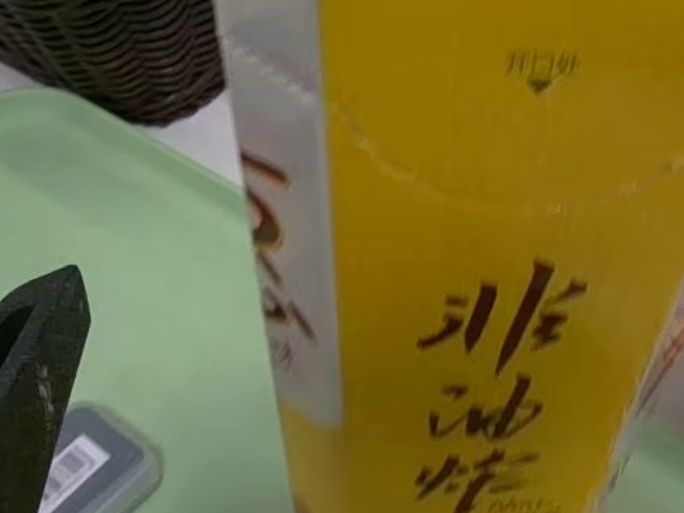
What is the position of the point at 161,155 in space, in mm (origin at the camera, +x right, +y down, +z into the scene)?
(-70, -38, 360)

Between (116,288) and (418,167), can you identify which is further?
(116,288)

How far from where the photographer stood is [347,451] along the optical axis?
0.137 metres

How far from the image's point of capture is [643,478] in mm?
269

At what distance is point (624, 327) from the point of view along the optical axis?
4.18 inches

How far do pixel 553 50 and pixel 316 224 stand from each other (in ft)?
0.108

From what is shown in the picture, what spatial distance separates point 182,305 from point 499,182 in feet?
0.799

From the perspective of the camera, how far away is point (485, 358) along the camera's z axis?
11.4cm

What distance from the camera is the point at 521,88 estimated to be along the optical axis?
0.082 m

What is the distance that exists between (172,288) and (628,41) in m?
0.266

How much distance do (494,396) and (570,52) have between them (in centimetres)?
5.4

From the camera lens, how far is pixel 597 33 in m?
0.078

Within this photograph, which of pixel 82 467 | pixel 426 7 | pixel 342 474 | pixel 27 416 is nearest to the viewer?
pixel 426 7

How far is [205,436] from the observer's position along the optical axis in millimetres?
286

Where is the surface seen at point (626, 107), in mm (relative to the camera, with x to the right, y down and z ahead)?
(26, -13, 83)

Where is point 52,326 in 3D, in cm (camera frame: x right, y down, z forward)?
(-3.4, 0.8, 10.7)

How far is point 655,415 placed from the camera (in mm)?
276

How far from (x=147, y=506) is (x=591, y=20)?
0.230 m

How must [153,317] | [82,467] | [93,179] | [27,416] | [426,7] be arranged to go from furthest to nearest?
1. [93,179]
2. [153,317]
3. [82,467]
4. [27,416]
5. [426,7]

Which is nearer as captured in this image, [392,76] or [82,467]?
[392,76]

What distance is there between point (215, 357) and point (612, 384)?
208 mm

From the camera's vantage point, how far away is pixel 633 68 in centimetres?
8.0

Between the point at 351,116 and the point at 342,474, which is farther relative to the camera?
the point at 342,474
